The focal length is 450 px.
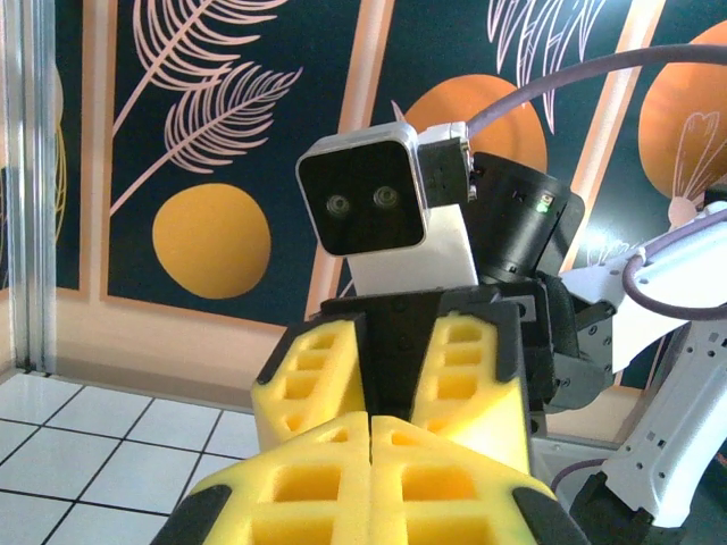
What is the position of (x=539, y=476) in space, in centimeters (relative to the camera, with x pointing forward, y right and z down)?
(65.6, 26.1, 29.6)

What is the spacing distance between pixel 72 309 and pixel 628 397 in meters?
0.933

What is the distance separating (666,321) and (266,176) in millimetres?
518

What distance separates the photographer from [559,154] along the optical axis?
647 mm

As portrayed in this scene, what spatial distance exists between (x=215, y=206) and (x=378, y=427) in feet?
2.063

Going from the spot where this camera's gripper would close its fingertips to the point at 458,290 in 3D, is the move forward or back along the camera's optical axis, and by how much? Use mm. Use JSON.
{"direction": "forward", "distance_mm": 74}

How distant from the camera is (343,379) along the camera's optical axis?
13.7cm

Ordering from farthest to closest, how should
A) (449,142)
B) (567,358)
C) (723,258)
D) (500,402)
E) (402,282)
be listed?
1. (723,258)
2. (567,358)
3. (402,282)
4. (449,142)
5. (500,402)

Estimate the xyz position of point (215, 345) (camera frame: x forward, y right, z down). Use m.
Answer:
(0.722, -0.235, 0.114)

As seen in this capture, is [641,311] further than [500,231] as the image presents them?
Yes

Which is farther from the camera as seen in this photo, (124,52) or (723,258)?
(124,52)

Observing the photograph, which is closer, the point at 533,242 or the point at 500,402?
the point at 500,402

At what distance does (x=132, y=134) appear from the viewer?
0.625m

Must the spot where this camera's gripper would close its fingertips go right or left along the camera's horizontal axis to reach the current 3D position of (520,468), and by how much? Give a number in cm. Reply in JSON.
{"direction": "right", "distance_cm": 3.8}

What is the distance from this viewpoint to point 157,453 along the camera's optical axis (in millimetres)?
554

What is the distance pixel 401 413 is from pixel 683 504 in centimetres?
37.9

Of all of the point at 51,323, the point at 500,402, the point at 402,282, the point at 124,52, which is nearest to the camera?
the point at 500,402

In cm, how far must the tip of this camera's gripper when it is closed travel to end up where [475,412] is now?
2.7

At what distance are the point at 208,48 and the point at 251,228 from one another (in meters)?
0.249

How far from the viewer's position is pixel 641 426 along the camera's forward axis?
1.392ft

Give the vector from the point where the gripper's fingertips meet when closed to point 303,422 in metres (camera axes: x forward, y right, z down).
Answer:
(0.020, -0.016, 0.003)

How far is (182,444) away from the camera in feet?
1.895

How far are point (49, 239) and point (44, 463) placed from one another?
1.062ft

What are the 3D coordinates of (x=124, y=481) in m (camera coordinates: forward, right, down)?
(0.504, -0.268, 0.234)

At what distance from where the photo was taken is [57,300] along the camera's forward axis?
0.695 m

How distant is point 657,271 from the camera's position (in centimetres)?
30.1

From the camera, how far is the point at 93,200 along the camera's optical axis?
0.651m
